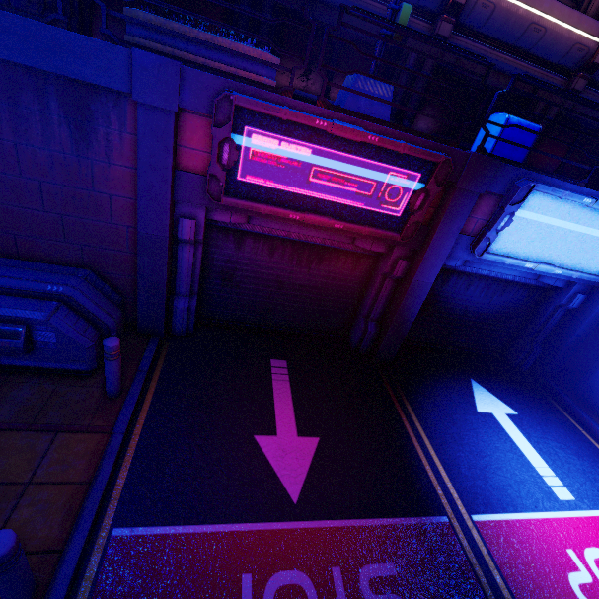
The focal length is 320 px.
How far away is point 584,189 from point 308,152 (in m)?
5.49

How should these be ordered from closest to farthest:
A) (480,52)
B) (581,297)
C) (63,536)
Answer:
1. (63,536)
2. (581,297)
3. (480,52)

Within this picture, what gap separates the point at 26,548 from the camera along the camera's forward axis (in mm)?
3317

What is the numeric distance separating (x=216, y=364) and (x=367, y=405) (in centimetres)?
319

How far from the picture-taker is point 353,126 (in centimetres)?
455

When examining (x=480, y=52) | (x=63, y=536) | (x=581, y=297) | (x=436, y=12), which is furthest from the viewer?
(x=480, y=52)

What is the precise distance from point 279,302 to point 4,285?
4802 millimetres

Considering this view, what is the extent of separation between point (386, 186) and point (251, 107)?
96.4 inches

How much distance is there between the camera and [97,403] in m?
4.86

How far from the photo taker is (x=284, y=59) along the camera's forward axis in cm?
951

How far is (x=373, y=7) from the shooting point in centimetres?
839

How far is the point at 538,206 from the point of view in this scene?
19.1 feet

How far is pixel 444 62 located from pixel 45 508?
7.98m

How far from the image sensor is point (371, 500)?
4.85 m

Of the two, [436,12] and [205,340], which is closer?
[205,340]

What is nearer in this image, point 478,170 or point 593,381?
point 478,170

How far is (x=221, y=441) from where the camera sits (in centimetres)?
505

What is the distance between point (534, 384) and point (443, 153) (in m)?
7.28

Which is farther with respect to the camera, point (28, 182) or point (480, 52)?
point (480, 52)

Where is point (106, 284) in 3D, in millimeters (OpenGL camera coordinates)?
(-3492, 269, -5700)

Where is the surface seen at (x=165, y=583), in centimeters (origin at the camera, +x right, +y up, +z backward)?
(-147, -310, -350)

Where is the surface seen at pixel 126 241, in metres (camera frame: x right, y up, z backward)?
(-3.09, 1.04, -5.64)

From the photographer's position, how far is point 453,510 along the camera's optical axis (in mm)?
5042
